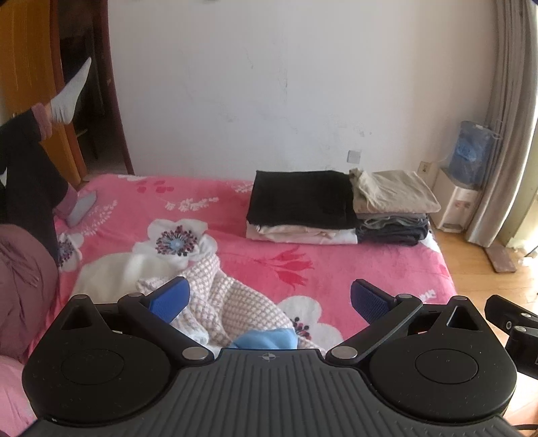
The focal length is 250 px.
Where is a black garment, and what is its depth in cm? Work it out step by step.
Location: (312, 199)
Edges: (251, 196), (352, 200)
Apparent span = sqrt((352 - 251)^2 + (200 - 196)^2) = 101 px
True span ≈ 26.9 cm
Depth = focal length * true span / apparent span = 250 * 26.9 / 101 = 66.6 cm
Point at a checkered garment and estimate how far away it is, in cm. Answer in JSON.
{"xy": [223, 308], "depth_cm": 46.8}
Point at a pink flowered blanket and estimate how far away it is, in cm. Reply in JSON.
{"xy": [309, 281], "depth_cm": 56.1}
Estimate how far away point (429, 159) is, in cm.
134.6
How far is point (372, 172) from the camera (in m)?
0.723
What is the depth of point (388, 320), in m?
0.078
